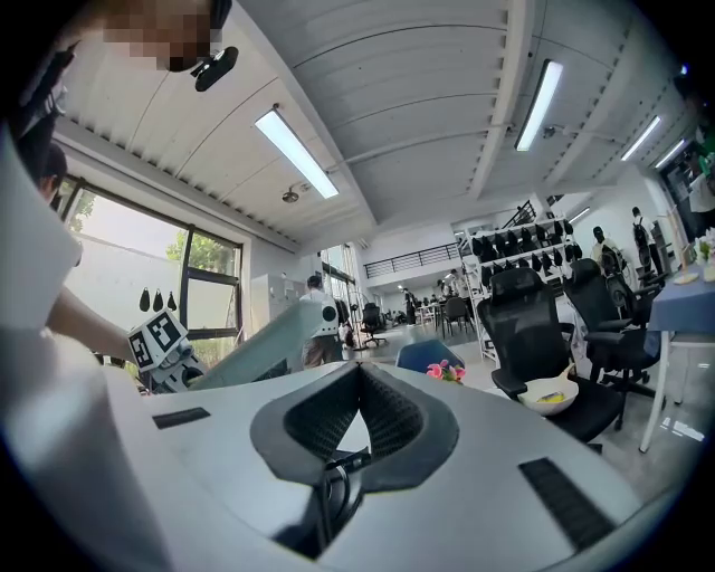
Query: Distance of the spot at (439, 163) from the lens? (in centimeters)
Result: Somewhere near 202 centimetres.
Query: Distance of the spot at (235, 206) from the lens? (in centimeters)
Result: Somewhere near 216 centimetres.
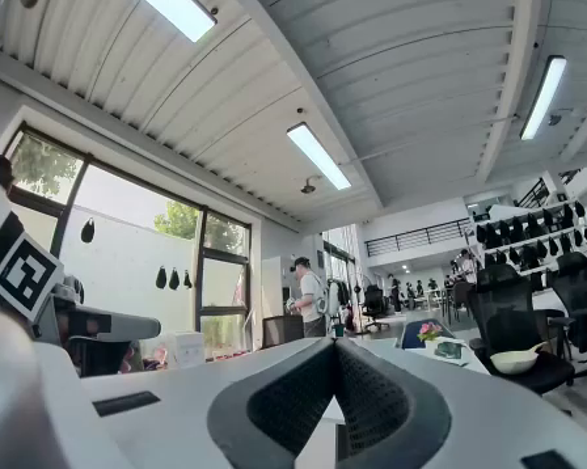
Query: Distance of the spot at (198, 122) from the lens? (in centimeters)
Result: Somewhere near 199 centimetres.
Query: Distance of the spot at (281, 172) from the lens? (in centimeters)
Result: Somewhere near 292 centimetres.
